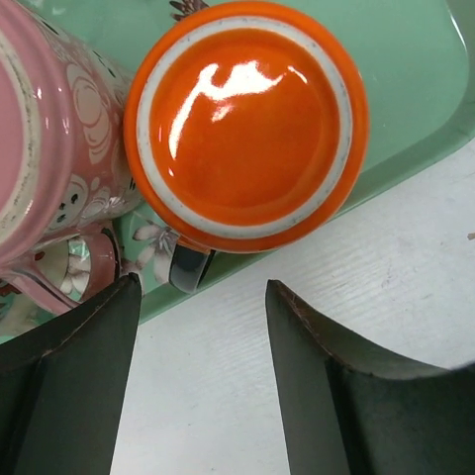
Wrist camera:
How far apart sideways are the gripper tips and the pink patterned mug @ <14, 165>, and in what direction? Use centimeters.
5.0 cm left
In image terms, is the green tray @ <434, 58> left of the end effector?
no
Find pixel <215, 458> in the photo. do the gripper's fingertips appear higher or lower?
higher
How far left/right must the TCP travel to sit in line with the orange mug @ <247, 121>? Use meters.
0.016 m right
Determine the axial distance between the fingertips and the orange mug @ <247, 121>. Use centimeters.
2.8 cm
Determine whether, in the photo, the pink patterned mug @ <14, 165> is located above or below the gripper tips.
above
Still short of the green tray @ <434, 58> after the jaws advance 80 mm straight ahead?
yes
